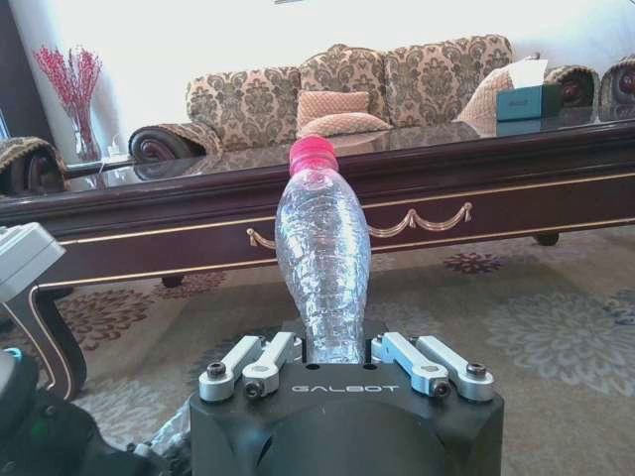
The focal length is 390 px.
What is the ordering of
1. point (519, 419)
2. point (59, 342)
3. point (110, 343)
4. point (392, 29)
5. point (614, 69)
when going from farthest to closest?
1. point (392, 29)
2. point (614, 69)
3. point (110, 343)
4. point (59, 342)
5. point (519, 419)

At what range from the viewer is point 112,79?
278.2cm

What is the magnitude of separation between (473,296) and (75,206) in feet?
3.616

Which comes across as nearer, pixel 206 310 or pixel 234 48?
pixel 206 310

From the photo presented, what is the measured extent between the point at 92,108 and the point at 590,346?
3230mm

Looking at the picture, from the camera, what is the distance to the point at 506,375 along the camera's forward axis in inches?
33.49

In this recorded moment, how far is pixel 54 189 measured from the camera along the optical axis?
2.882 feet

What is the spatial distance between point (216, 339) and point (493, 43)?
2.345 meters

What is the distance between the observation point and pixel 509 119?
3.521 feet

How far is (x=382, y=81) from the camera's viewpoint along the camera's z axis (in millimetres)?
2447

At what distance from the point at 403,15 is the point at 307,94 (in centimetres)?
88.8

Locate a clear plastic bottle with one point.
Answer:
[322, 258]

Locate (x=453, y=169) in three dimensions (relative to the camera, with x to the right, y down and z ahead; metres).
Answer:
(0.272, -0.139, 0.746)

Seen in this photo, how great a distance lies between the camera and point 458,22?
2.573 m

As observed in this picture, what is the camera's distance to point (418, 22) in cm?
258.8

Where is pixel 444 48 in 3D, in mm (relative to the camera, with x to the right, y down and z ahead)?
(806, -1184, 2363)

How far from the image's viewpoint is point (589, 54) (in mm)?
2576

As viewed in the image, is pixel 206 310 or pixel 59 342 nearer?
pixel 59 342
